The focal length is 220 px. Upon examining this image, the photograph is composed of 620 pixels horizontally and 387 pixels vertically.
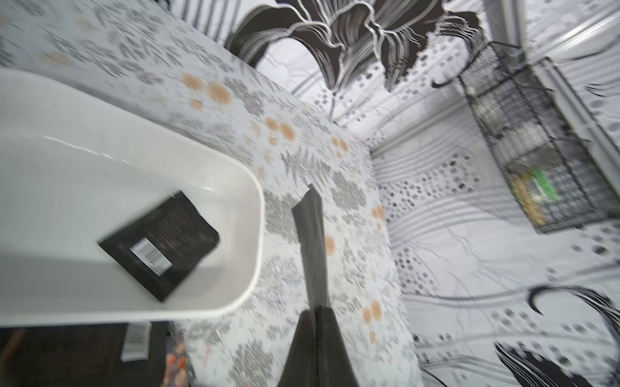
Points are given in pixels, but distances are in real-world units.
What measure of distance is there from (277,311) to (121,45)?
1.290 ft

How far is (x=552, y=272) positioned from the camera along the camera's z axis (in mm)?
465

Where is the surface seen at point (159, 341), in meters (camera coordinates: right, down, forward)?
(-0.135, 0.120, 0.191)

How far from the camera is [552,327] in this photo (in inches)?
17.75

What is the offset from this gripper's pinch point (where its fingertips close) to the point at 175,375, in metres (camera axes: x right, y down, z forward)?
(-0.128, 0.106, 0.106)

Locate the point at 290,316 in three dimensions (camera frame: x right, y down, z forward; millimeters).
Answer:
(-34, 171, 329)

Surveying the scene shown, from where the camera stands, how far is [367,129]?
0.691 metres

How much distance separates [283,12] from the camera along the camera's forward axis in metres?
0.392

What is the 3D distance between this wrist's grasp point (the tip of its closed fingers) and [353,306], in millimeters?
383

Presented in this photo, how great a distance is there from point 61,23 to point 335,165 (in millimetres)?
481

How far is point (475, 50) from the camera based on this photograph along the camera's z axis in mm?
508

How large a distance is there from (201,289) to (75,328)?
0.099 m

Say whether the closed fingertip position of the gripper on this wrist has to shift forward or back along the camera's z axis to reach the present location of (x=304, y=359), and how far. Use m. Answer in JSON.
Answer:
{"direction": "back", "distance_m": 0.032}

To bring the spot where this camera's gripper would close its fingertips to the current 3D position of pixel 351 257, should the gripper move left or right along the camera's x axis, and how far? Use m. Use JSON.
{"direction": "right", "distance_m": 0.084}

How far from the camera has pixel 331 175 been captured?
53.5cm

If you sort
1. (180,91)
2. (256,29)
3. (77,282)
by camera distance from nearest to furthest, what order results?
1. (77,282)
2. (180,91)
3. (256,29)

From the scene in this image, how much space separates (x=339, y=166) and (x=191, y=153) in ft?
1.281

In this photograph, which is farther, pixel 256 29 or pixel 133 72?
pixel 256 29

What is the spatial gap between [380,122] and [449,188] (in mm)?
267

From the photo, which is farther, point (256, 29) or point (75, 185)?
point (256, 29)

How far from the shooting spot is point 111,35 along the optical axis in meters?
0.277

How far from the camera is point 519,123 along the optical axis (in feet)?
1.549

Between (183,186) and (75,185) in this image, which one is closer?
(75,185)

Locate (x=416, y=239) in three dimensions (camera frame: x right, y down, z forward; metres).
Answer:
(0.309, 0.126, 0.654)

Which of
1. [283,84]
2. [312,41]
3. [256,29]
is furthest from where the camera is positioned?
[283,84]

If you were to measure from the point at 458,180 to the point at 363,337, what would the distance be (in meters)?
0.465

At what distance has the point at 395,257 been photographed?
26.90 inches
